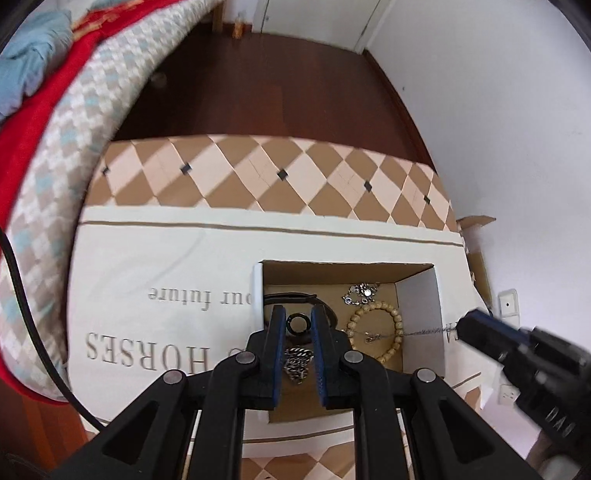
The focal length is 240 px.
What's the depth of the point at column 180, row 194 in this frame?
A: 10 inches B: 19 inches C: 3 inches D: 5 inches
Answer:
A
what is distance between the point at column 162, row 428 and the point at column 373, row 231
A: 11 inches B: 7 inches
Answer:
A
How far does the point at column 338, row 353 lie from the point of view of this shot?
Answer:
3 inches
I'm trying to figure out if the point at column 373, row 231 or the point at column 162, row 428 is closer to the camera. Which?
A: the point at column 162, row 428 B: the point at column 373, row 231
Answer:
A
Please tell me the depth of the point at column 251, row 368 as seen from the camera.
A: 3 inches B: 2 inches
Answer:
A
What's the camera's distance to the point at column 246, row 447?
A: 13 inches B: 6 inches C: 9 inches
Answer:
B
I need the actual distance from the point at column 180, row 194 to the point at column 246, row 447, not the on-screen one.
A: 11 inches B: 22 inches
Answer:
A
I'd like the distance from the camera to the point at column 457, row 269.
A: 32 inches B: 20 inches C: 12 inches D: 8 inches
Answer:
C
